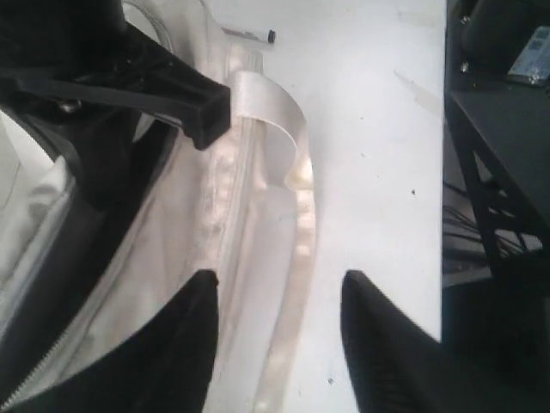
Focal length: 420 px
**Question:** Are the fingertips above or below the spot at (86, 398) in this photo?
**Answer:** above

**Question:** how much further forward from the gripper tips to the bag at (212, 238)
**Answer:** ~0.121m

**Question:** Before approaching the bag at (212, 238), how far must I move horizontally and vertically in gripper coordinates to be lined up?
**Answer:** left by 0.038m, down by 0.043m

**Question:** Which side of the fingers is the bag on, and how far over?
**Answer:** left by 0.038m

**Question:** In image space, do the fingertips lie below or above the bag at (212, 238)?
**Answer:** below

